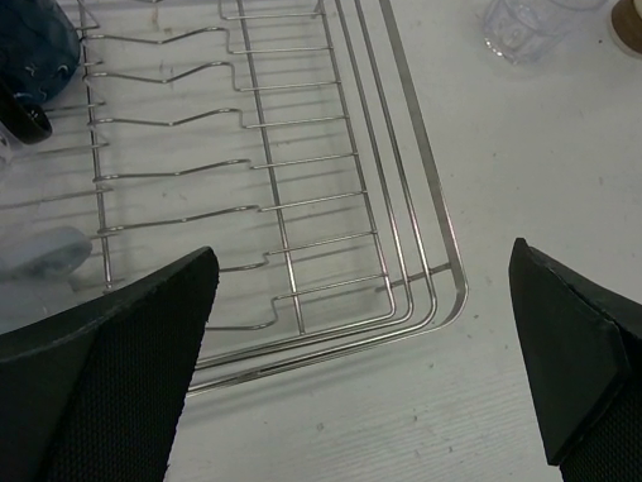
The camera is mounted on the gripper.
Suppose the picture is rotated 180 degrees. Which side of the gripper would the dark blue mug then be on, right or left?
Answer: Right
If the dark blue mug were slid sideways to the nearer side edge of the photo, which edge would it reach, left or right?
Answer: Left
